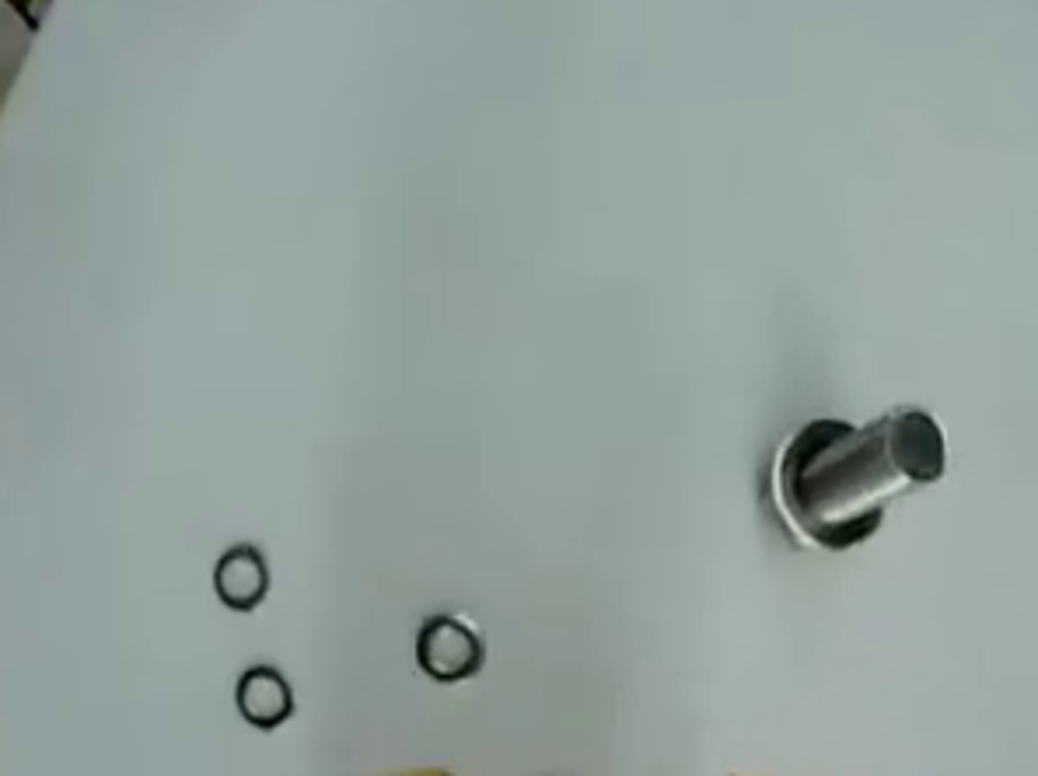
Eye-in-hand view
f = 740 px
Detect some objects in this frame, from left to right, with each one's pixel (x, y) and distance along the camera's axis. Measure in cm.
- metal bolt: [239, 578], 20.1 cm
- metal bolt: [452, 648], 19.9 cm
- small metal ring: [791, 456], 19.6 cm
- metal bolt: [833, 480], 17.3 cm

